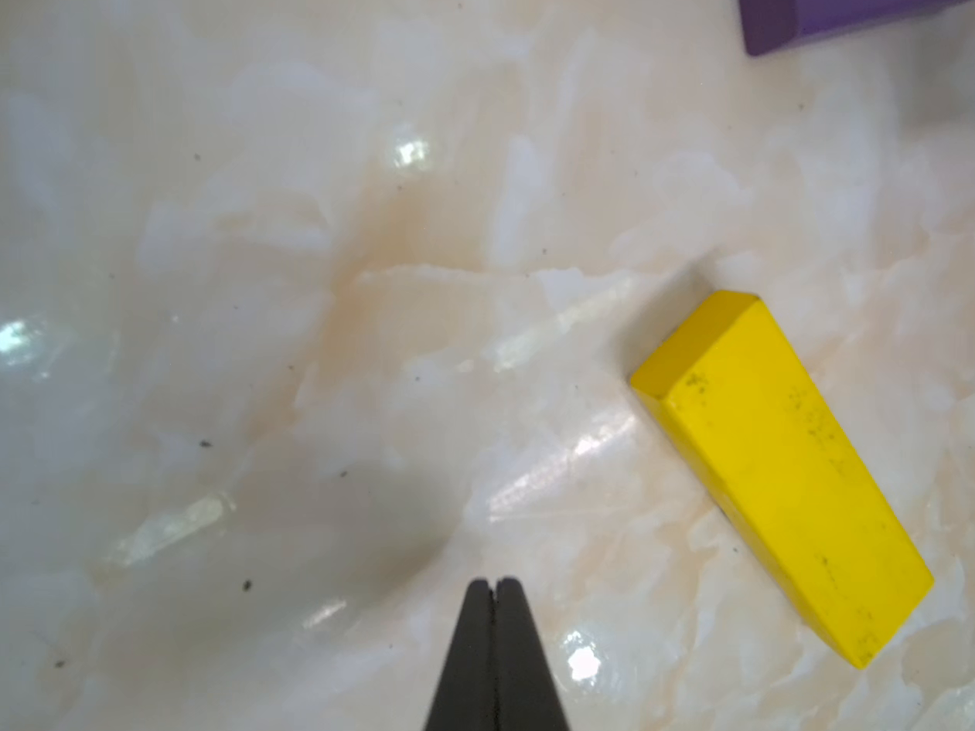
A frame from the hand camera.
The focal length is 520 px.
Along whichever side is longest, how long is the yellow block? 87 mm.
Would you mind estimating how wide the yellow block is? 31 mm.
